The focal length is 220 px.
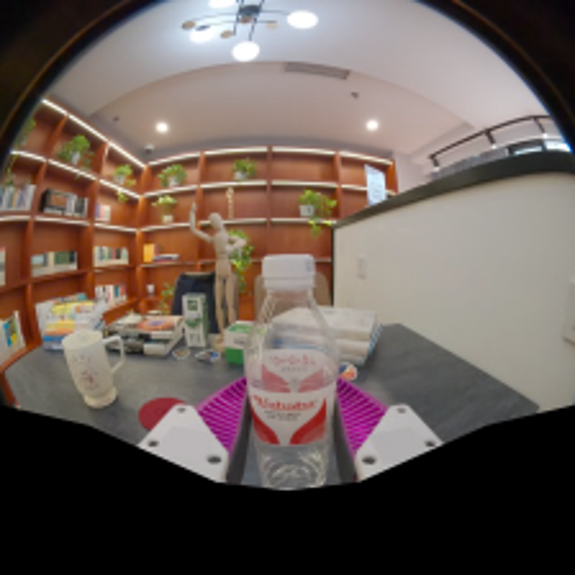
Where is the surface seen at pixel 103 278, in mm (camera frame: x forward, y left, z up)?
(1767, 1958, 87)

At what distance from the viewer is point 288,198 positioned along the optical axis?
243.3 cm

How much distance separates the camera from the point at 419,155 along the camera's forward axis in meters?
2.083

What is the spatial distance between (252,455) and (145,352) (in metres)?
0.390

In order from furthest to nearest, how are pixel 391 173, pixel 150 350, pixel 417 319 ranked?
1. pixel 391 173
2. pixel 417 319
3. pixel 150 350

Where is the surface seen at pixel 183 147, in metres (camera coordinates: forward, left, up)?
(2.081, 1.254, 1.665)

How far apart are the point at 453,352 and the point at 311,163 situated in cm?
259.1

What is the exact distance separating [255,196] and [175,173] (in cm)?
99.0

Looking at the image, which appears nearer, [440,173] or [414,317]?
[414,317]

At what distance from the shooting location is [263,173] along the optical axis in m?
2.357

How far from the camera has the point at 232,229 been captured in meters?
2.416

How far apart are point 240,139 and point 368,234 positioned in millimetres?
2114

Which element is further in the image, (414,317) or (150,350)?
(414,317)

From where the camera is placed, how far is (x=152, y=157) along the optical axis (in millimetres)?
2048

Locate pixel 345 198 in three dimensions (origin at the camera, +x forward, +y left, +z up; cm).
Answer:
(247.2, -67.6, 104.3)

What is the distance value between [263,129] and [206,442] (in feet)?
8.594

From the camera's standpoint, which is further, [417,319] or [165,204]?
[165,204]

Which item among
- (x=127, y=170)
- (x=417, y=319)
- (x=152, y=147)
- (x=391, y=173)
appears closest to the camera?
(x=417, y=319)

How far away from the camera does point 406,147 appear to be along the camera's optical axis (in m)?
2.072

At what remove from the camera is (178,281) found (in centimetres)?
111.5

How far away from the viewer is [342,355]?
17.21 inches

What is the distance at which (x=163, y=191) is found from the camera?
2.126 metres

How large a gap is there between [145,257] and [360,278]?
94.81 inches
